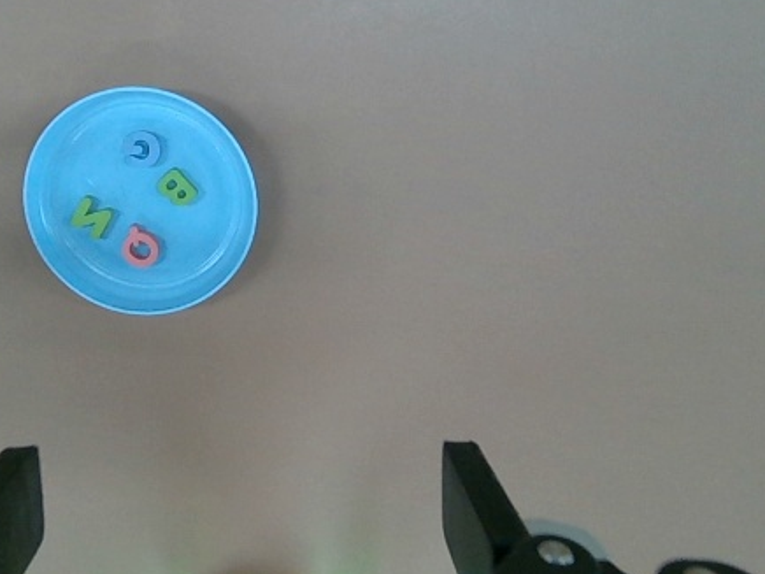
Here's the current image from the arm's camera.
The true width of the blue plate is 19.7 cm.
